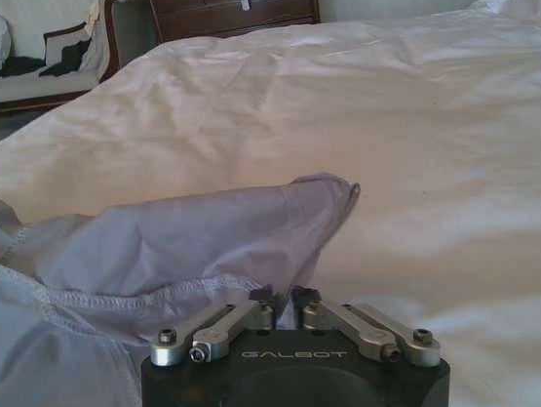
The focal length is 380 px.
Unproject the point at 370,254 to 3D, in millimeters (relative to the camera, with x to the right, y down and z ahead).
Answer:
(77, 39, 296)

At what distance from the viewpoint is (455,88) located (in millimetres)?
556

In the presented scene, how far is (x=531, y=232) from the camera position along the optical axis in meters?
0.281

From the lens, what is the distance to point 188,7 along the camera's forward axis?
264.2 cm

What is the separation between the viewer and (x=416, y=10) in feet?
9.516

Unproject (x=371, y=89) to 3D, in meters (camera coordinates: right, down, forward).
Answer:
(0.162, -0.182, 0.612)

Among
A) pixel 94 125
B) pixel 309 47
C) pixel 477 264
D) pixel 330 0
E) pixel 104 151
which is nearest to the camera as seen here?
pixel 477 264

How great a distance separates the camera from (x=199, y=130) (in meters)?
0.553

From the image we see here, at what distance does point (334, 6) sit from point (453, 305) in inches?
125.97

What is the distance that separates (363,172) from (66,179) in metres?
0.356

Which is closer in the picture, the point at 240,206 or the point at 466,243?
the point at 240,206

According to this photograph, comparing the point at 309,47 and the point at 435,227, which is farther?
the point at 309,47

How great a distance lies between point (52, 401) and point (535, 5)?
1.204m

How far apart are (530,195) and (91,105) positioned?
0.789 m

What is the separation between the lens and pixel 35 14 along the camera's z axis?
128.93 inches

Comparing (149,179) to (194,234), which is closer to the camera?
(194,234)

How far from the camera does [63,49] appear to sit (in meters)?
3.064

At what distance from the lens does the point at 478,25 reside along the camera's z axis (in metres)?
0.943

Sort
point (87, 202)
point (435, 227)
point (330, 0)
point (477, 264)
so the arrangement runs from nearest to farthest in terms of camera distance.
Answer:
point (477, 264) → point (435, 227) → point (87, 202) → point (330, 0)

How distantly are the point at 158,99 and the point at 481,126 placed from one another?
57.9cm

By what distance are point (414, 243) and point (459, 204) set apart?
0.062 meters

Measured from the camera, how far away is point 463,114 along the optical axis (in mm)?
463

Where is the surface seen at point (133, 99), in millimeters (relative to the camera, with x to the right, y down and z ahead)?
(-289, -220, 798)
